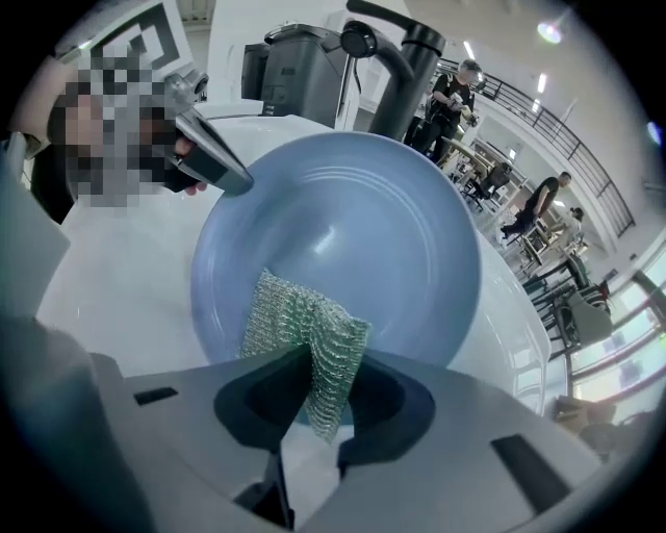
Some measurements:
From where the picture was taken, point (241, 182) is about 13.4 cm away.
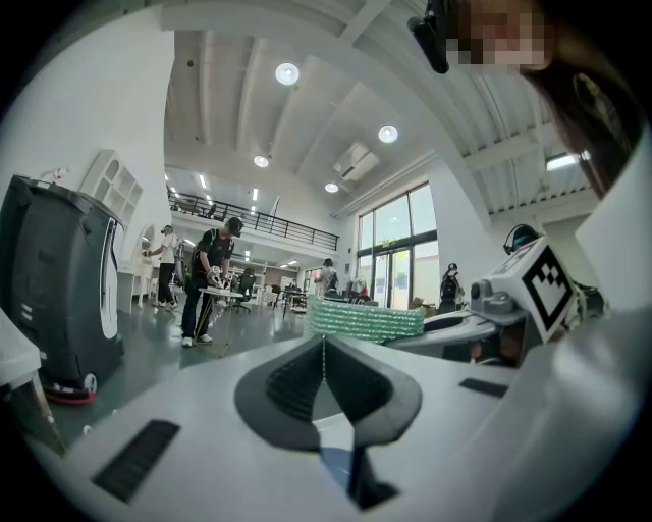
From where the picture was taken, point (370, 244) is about 568.5 cm away.
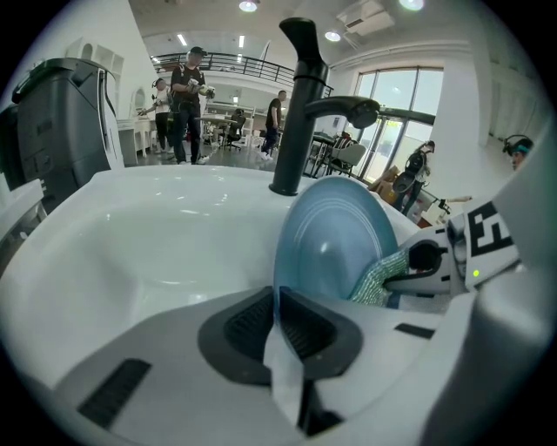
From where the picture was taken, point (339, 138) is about 141.2 cm away.
